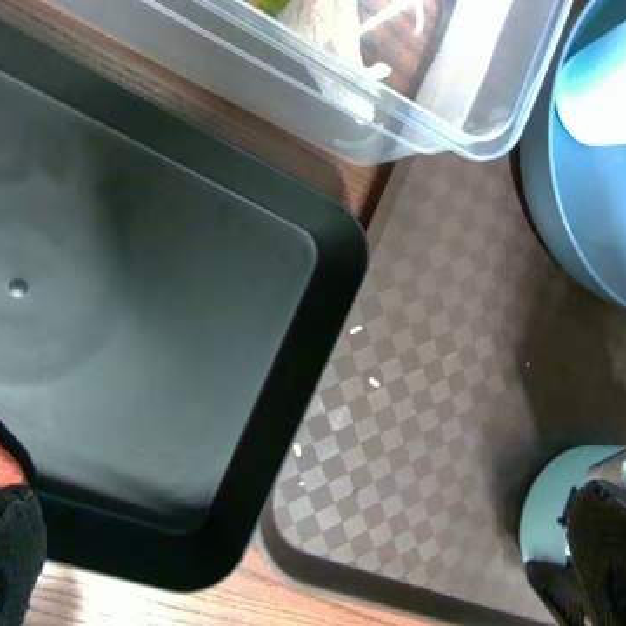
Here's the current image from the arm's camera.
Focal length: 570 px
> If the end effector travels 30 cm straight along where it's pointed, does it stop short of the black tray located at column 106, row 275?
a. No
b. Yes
a
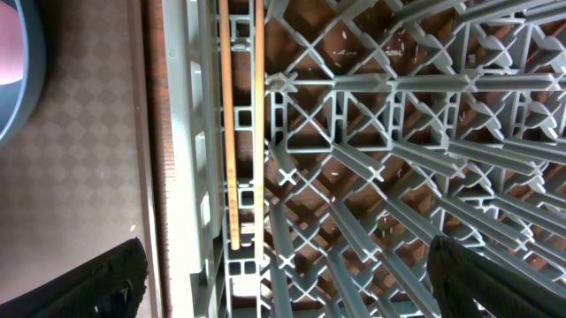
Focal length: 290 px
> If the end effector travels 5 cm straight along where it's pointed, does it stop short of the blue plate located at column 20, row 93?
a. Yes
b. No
a
